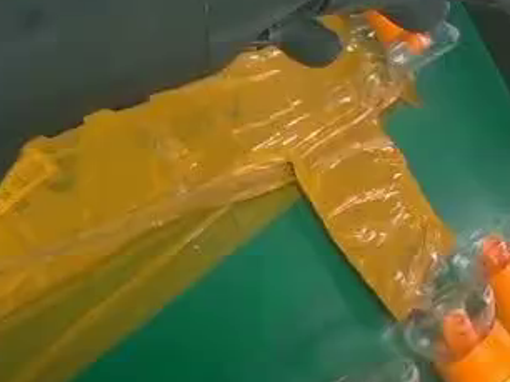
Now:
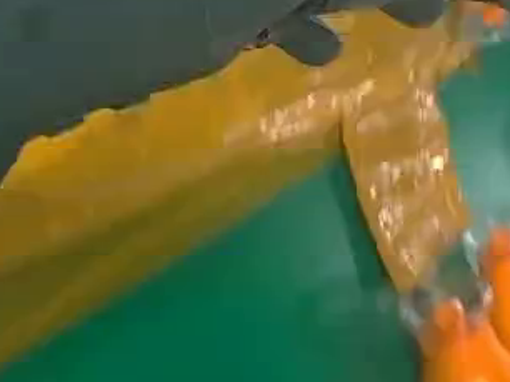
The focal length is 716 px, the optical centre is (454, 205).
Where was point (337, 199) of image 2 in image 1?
[308, 238]
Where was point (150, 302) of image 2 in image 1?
[129, 361]
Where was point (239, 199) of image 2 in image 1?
[201, 249]
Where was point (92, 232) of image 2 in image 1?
[48, 297]
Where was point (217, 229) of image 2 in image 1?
[185, 280]
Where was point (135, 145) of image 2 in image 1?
[76, 207]
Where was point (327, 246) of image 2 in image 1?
[310, 285]
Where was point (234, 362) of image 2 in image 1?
out of view
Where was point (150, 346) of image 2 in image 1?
out of view
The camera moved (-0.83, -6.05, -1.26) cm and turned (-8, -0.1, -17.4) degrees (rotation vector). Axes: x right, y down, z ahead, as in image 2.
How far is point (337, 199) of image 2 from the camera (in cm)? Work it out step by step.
Match in image 1: (308, 238)
Lens distortion: small
With the camera's turn undone = (308, 238) rotated by (8, 0.1, 17.4) degrees = (320, 94)
Disparity in y = 94 - 199 = -105 px
Pixels from centre = 94 - 205 = -111 px
Depth = (focal length * move down - pixels from centre * move ahead) / disparity = (716 * (-6.05) - (-111) * (-1.26)) / (-105) = (-4331.8 - 139.86) / (-105) = -4471.66 / (-105) = 42.6 cm
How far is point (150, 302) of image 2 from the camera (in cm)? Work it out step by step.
Match in image 1: (129, 361)
Lens distortion: small
With the camera's turn undone = (129, 361) rotated by (8, 0.1, 17.4) degrees = (118, 158)
Disparity in y = 158 - 302 = -144 px
Pixels from centre = 158 - 205 = -47 px
Depth = (focal length * move down - pixels from centre * move ahead) / disparity = (716 * (-6.05) - (-47) * (-1.26)) / (-144) = (-4331.8 - 59.22) / (-144) = -4391.02 / (-144) = 30.5 cm
